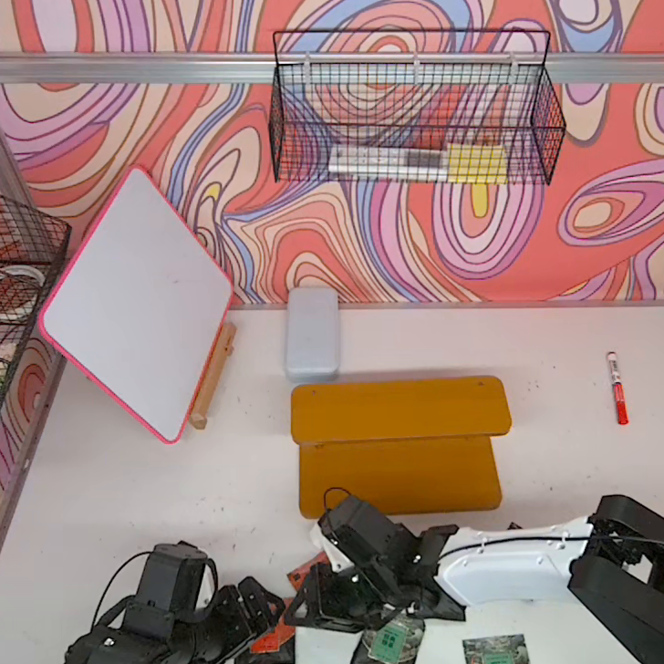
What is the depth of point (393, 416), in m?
0.90
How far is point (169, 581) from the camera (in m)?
0.66
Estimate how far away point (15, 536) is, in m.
0.95
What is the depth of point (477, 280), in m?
1.23
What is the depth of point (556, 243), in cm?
116.3
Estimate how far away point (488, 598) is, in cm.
63.7
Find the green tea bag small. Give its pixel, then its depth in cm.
(389, 653), 83.6 cm
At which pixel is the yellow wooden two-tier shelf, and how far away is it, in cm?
(409, 446), 102.7 cm
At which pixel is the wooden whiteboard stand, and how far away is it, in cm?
(224, 348), 109.0 cm
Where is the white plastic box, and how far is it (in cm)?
(312, 311), 119.5 cm
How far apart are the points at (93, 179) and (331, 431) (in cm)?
57.5
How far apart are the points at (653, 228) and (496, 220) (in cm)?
27.1
